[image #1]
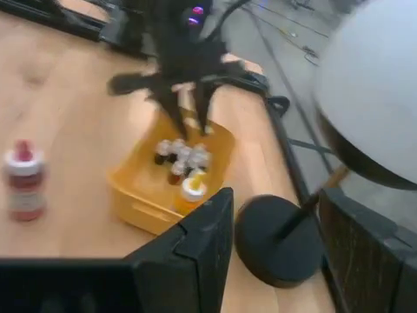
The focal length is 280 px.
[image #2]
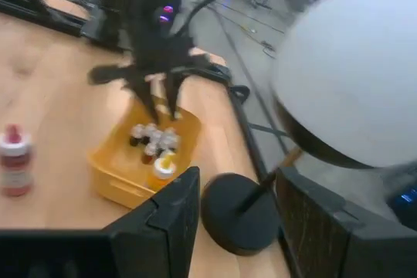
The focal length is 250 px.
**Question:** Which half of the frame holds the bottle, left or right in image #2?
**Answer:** Left.

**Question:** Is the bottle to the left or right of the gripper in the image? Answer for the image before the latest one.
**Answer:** Left.

